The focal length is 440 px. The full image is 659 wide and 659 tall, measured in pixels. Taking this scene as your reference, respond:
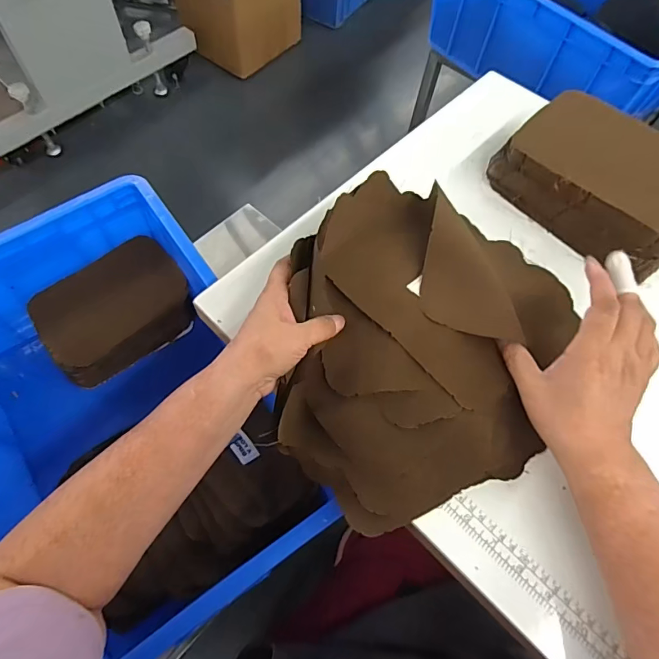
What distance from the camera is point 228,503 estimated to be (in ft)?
1.73

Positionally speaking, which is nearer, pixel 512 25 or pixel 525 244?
pixel 525 244

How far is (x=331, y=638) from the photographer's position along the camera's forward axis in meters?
0.48

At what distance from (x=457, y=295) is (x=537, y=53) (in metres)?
0.78

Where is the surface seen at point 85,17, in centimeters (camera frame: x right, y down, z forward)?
(-72.4, -91.7, 124.3)

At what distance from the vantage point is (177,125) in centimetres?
174.3

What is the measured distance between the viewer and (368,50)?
1.88 meters

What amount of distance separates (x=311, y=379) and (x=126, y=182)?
40.8 cm

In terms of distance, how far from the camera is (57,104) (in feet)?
4.51

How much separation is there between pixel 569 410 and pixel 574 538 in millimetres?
112

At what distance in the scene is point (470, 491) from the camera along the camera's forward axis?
15.19 inches

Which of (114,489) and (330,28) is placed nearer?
(114,489)

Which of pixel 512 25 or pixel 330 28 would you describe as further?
pixel 330 28

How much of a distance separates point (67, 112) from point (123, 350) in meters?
1.24

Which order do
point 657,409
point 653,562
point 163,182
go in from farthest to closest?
point 163,182 > point 657,409 > point 653,562

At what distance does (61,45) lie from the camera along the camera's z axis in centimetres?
122.8

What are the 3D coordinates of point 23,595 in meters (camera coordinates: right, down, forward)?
(-0.194, 0.168, 0.268)

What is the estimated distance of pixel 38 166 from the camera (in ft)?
4.82

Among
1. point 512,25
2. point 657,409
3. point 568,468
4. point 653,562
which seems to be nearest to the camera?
point 653,562

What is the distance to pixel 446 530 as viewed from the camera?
1.214ft

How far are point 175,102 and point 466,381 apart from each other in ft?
5.80

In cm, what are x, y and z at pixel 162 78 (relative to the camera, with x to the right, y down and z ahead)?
(-64.0, -95.0, 162.4)

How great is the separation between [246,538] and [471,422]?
0.30 meters
